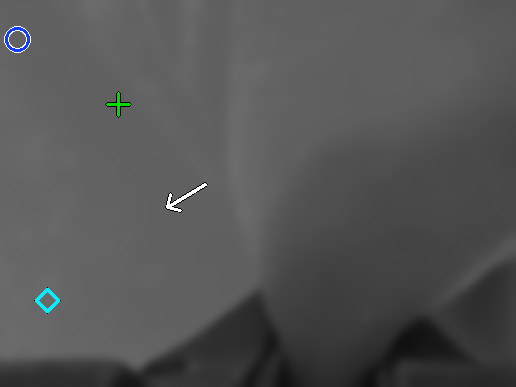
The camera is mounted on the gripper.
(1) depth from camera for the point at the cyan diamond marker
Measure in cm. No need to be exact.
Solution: About 20 centimeters
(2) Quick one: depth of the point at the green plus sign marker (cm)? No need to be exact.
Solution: About 19 centimeters
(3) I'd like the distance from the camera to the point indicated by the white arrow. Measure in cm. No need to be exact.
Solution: About 19 centimeters
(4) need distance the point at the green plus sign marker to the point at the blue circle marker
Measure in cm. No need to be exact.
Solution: About 4 centimeters
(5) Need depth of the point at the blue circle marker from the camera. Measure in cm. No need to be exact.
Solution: About 21 centimeters
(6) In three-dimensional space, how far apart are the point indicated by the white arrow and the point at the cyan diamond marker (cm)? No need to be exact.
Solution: About 5 centimeters
